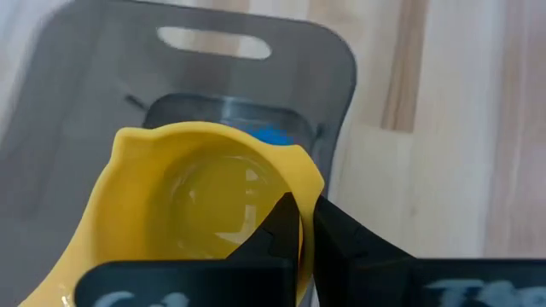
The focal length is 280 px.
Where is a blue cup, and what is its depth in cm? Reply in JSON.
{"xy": [272, 136], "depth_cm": 18.6}
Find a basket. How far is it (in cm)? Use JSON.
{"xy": [101, 85], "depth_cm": 20.0}
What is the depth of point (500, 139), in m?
0.179
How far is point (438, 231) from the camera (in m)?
0.170
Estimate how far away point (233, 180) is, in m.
0.126
